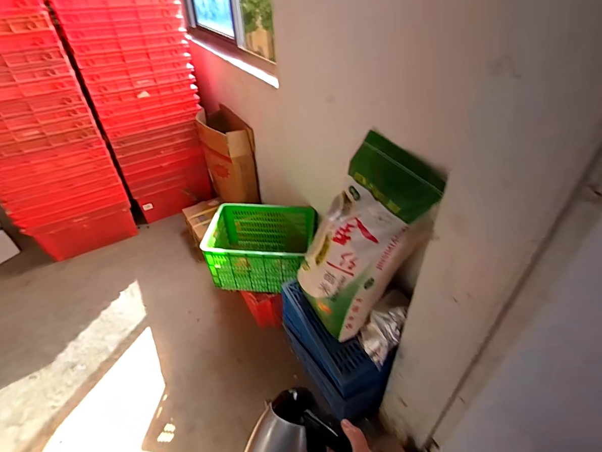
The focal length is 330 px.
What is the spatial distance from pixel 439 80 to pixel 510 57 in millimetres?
167

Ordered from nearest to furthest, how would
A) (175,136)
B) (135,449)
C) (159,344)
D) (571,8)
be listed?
(571,8)
(135,449)
(159,344)
(175,136)

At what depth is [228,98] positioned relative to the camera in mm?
2217

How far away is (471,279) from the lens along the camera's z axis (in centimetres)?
71.2

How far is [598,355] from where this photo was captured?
0.57 m

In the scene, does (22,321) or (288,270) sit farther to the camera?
(22,321)

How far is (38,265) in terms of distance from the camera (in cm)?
216.7

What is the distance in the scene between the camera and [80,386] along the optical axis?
152.9 centimetres

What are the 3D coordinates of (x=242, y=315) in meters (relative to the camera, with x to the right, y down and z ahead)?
(-0.319, 0.483, 1.772)

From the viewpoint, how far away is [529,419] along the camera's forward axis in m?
0.75

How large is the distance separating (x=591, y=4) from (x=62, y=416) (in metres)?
2.08

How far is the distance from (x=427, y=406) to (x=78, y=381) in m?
1.55

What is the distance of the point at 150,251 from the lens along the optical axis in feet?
7.32

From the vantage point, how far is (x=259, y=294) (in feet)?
5.08

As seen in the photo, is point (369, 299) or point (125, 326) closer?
point (369, 299)

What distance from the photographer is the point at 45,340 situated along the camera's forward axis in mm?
1731

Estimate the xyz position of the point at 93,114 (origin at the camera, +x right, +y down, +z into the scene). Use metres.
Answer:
(-1.207, -0.650, 1.901)

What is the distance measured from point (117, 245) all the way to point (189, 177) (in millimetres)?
685

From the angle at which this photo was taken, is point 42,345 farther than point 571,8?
Yes

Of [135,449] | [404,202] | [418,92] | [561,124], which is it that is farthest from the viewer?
[135,449]

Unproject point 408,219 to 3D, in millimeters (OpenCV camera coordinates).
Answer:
(316, -18, 959)

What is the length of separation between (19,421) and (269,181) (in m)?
1.63

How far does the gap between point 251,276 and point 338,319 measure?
1.812 ft
